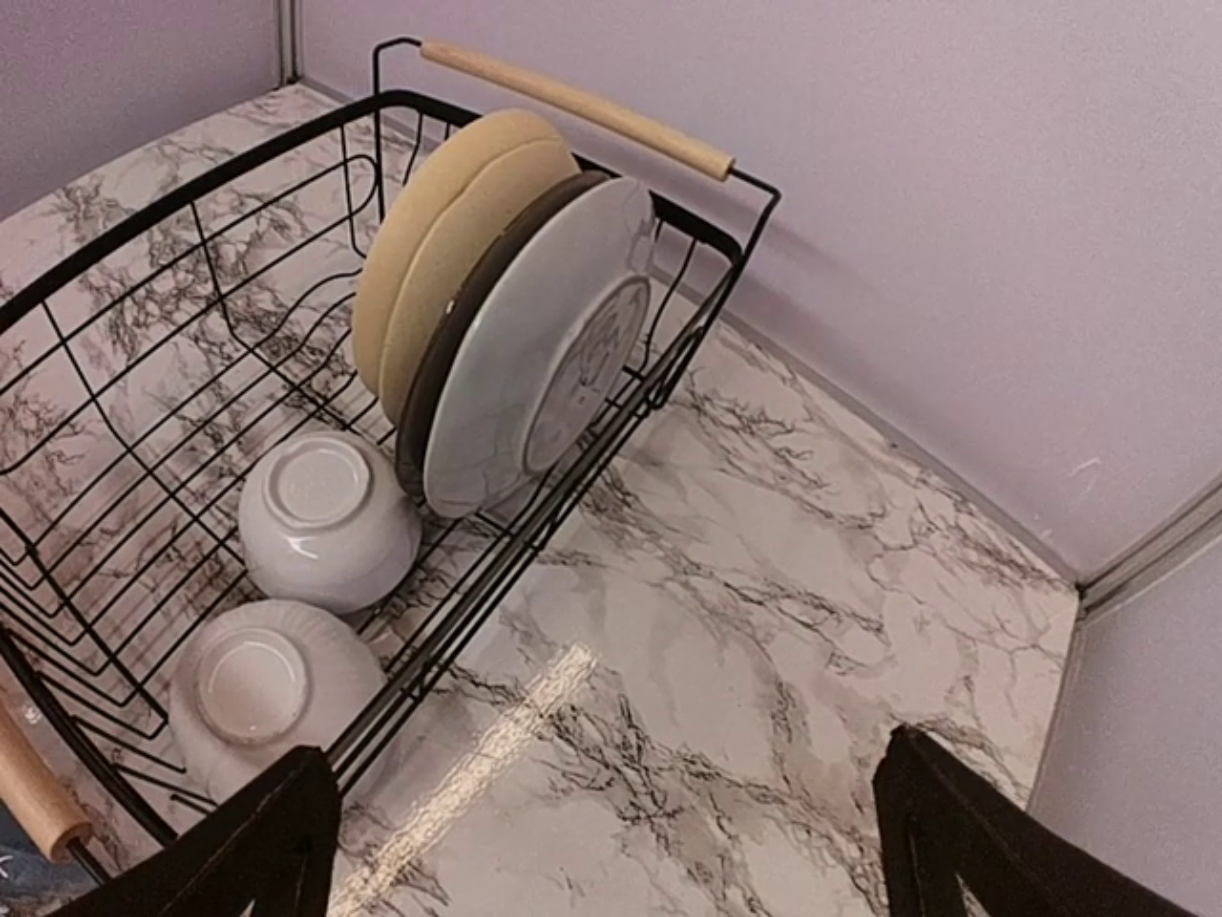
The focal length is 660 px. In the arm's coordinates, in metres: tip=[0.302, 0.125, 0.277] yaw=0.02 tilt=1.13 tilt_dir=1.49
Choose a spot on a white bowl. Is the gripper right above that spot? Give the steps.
White bowl: at (329, 526)
Spot straight below the gripper: (492, 855)
Gap right in the image ≈ -0.099 m
Gap up in the image ≈ 0.148 m
Image right, in the arm's axes = (cos(yaw), sin(yaw)) = (cos(0.02), sin(0.02)) = (1.000, 0.020)
Image up, in the arm's axes = (-sin(yaw), cos(yaw)) = (-0.020, 1.000)
Move = gap right × image right + gap up × image up = -0.099 × (1.000, 0.020) + 0.148 × (-0.020, 1.000) = (-0.102, 0.146) m
Goal = tip + move = (0.302, 0.125) + (-0.102, 0.146) = (0.200, 0.271) m
Distance to move = √((-0.102)² + 0.146²) = 0.178 m
Lined up (within 0.02 m)? 0.178 ≥ 0.02, so no
